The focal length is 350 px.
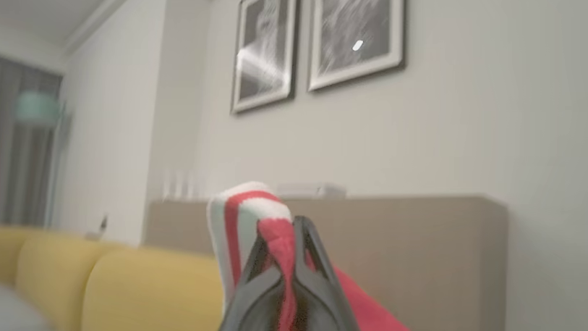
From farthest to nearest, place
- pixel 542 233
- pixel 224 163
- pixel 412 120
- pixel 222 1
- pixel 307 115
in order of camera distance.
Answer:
pixel 222 1 > pixel 224 163 > pixel 307 115 > pixel 412 120 > pixel 542 233

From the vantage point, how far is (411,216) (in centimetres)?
85.3

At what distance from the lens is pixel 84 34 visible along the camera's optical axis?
9.481 feet

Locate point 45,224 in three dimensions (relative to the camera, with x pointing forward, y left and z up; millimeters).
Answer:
(2954, 2162, -505)

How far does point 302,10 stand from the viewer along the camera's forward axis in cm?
163.8

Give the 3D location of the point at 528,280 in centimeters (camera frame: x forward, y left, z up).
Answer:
(87.2, -59.8, -29.2)

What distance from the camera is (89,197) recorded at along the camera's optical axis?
229.9cm

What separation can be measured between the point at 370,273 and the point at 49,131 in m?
3.417

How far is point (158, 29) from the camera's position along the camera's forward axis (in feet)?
6.542

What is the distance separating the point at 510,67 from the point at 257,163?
3.420 ft

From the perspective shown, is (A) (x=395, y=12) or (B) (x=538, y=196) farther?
(A) (x=395, y=12)

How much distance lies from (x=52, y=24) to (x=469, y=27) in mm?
3258

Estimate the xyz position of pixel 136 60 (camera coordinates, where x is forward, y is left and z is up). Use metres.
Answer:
(2.126, 0.930, 0.617)

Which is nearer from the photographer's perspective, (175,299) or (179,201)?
(175,299)

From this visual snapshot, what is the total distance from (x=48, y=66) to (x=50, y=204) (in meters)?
1.279

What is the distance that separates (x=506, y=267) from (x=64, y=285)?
166.9 cm

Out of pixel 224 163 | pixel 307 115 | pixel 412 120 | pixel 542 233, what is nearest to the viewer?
pixel 542 233

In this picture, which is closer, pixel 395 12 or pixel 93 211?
pixel 395 12

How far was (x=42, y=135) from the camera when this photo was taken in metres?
3.158

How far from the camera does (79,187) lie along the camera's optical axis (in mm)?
2468

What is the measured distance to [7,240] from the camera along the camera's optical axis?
2.139 m

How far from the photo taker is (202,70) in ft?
6.902

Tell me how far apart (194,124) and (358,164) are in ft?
3.649
